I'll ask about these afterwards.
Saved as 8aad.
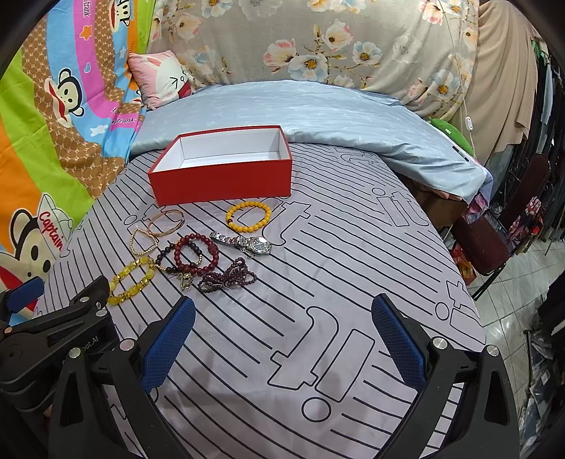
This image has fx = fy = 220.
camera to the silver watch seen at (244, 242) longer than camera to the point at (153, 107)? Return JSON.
{"estimate": false}
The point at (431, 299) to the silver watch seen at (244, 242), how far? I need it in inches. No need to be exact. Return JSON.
{"estimate_in": 10}
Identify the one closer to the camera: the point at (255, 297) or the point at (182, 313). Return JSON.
{"estimate": "point at (182, 313)"}
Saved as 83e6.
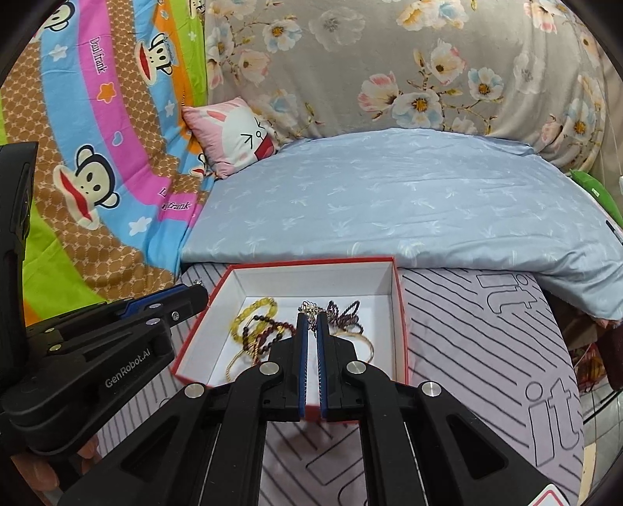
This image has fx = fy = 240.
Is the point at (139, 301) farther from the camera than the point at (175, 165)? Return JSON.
{"estimate": false}
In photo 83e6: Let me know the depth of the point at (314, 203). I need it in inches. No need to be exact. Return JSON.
{"estimate_in": 20}
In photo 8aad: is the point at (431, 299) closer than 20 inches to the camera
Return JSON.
{"estimate": true}
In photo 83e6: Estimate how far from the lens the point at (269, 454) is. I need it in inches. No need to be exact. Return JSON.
{"estimate_in": 7}
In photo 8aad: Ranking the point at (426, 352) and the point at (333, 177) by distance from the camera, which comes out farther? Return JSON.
{"estimate": "point at (333, 177)"}
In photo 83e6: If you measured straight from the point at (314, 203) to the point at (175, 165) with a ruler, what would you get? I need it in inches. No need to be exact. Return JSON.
{"estimate_in": 19}
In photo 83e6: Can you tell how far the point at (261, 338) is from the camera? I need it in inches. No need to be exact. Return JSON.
{"estimate_in": 12}
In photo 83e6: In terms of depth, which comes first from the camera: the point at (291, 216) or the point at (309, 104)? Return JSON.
{"estimate": "point at (291, 216)"}
